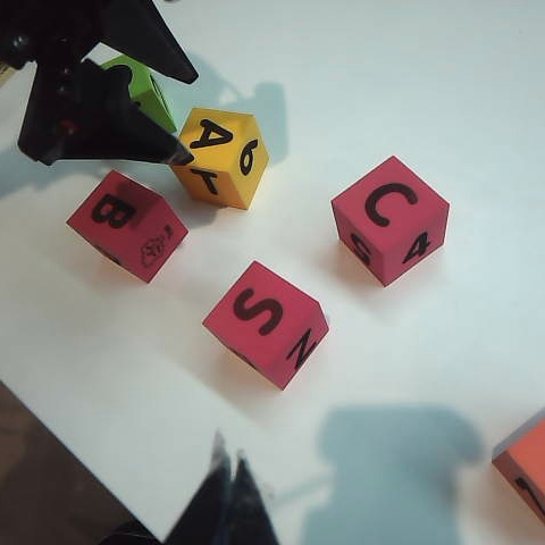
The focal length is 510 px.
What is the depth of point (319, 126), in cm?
41.5
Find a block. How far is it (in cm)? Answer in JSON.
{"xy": [391, 216], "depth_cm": 31.0}
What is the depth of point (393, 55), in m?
0.43
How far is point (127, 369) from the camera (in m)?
0.36
